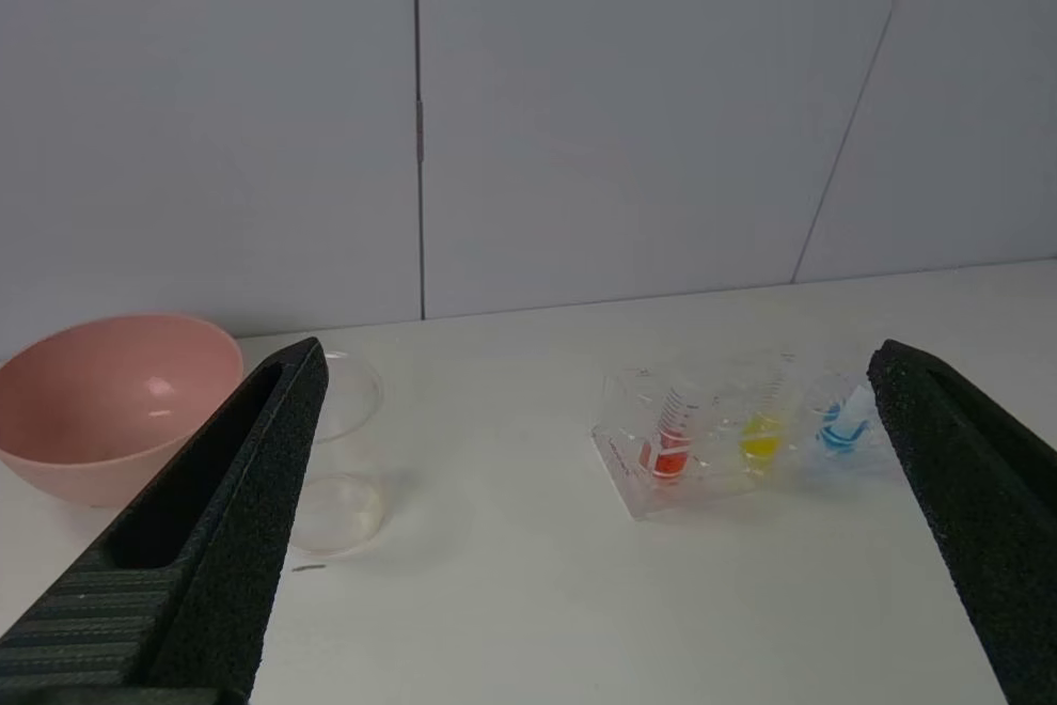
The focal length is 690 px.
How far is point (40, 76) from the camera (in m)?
0.42
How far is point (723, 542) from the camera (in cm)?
45.9
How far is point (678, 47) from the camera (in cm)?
53.2
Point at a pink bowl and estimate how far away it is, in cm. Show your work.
Position in the image: (92, 407)
Opposite edges: (23, 478), (176, 315)
Size in the image = √((176 − 23)² + (478 − 315)²) = 224 px
Actual size ≈ 14.5 cm
Depth = focal length × actual size / size in the image = 690 × 14.5 / 224 = 44.7 cm
